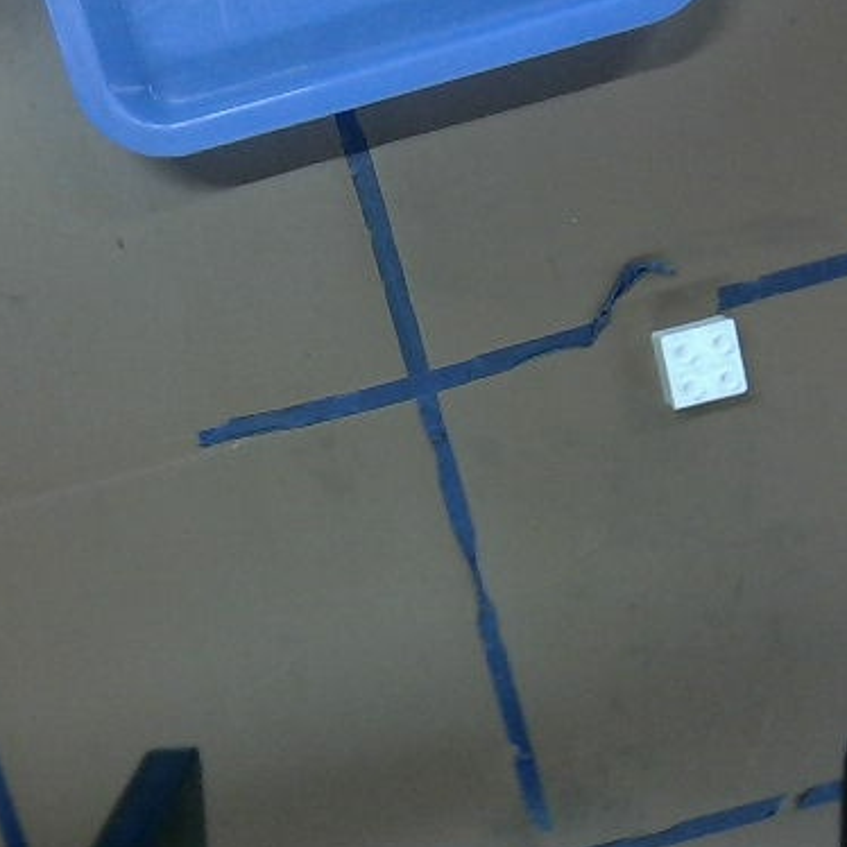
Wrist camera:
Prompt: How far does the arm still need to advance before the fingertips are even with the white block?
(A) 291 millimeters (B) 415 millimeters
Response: (A)

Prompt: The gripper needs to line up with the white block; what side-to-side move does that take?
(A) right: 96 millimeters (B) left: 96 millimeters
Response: (A)

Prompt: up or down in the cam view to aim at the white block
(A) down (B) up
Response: (B)

